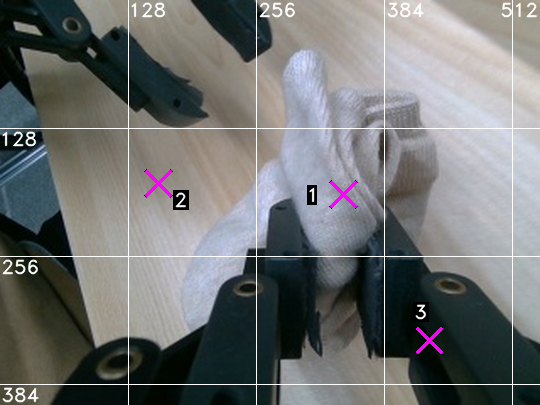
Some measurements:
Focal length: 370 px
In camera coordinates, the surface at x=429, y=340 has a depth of 6.5cm.
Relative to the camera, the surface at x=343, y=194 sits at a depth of 8.0cm.
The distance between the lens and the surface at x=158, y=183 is 20.2cm.
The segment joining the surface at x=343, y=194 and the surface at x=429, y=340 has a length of 3.3cm.
